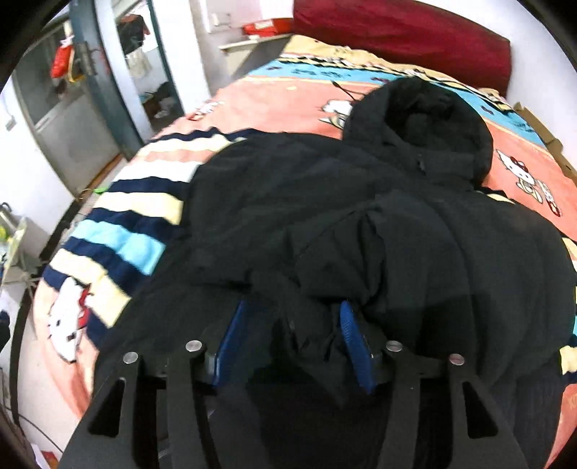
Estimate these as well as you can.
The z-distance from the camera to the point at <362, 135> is 28.9 cm.
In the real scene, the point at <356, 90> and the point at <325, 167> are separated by 61.6 cm, point to point.
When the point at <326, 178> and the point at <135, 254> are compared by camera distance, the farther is the point at <135, 254>.
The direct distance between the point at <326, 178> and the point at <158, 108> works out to 294.0 cm.
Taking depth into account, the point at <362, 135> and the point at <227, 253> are 25.9 cm apart.
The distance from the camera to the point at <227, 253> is 16.9 cm.
